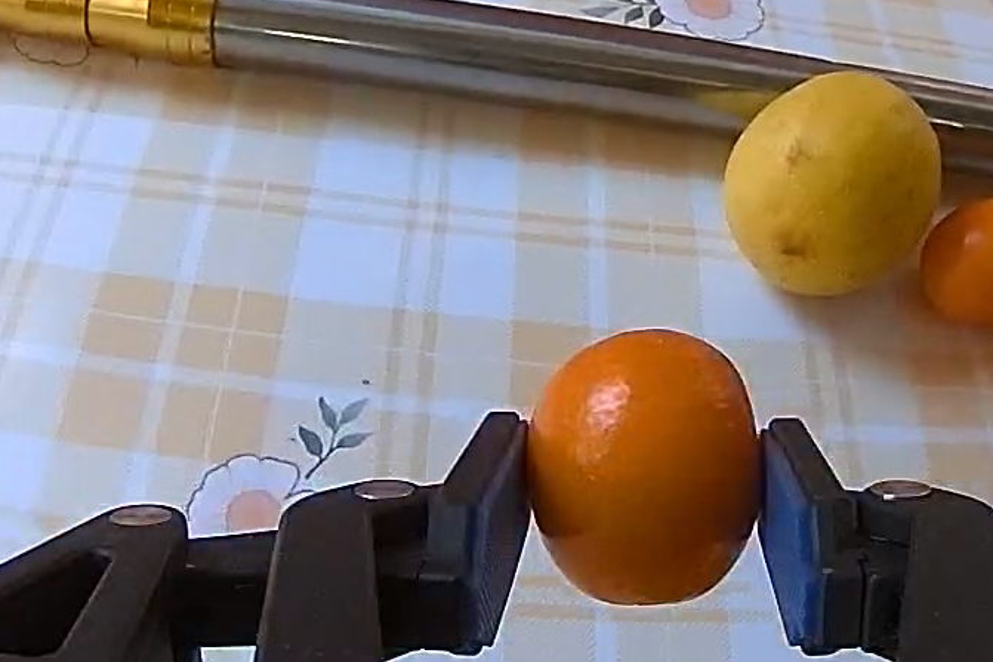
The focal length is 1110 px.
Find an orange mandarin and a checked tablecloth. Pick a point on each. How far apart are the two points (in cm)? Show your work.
Orange mandarin: at (643, 455), depth ≈ 13.8 cm
Checked tablecloth: at (67, 299), depth ≈ 24.9 cm
Offset across the image ≈ 14.2 cm
Depth offset = 24.9 − 13.8 = 11.1 cm
Straight-line distance = √(offset across the image² + depth offset²) = √(14.2² + 11.1²) = 18.0 cm
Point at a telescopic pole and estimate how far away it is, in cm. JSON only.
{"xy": [509, 33], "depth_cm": 30.7}
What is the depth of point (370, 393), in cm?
25.2
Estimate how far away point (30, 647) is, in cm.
7.4
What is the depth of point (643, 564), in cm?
13.9
